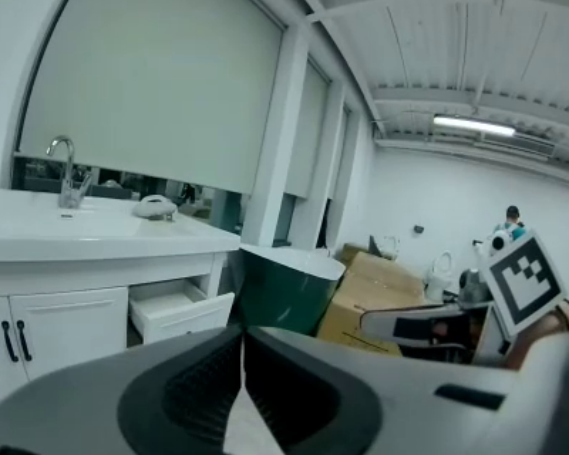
How far back from the lens is the open drawer at pixel (179, 312) in meters? Number only. 0.48
what depth is the point at (424, 248) at
In meters, please. Number only. 3.84
Range to the point at (128, 340) in meters? Number only. 0.53
Along the viewing direction, how far away is the point at (364, 216) in meters? Number only. 4.34
